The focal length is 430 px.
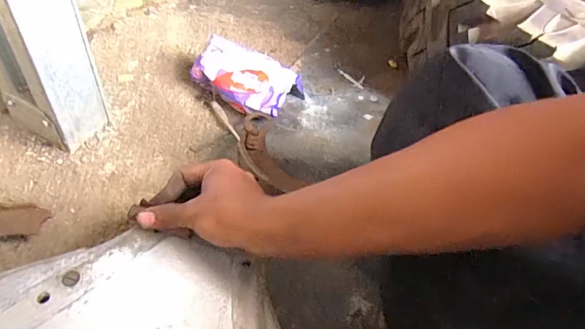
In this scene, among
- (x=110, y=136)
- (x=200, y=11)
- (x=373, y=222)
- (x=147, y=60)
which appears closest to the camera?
(x=373, y=222)

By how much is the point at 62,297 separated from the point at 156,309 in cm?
7.7

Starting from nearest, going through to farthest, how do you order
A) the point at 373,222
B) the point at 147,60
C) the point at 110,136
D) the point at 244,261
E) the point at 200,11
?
1. the point at 373,222
2. the point at 244,261
3. the point at 110,136
4. the point at 147,60
5. the point at 200,11

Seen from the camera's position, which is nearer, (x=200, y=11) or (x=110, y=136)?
(x=110, y=136)

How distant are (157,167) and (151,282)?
9.25 inches

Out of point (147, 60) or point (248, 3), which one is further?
point (248, 3)

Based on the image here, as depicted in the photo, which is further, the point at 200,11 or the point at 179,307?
the point at 200,11

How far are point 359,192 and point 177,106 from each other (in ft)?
1.427

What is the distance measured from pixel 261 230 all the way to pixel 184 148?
30.2 centimetres

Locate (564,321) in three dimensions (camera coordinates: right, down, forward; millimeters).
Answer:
(232, 134, 368)

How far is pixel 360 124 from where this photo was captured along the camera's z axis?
0.670m

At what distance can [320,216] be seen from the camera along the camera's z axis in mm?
333

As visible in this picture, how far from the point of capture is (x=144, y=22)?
0.836m

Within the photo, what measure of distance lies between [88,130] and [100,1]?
1.373 feet

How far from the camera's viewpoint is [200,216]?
0.370 m

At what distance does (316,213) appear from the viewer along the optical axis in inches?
13.18

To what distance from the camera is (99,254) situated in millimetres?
390

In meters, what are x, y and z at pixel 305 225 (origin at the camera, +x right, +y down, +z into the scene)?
(0.010, 0.048, 0.337)

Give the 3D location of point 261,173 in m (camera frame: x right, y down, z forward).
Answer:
(-0.039, 0.011, 0.540)

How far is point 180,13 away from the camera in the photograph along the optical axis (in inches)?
34.25

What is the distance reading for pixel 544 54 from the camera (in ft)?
1.629

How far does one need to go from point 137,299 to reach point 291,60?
0.532 metres

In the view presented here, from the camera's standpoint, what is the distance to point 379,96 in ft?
2.386
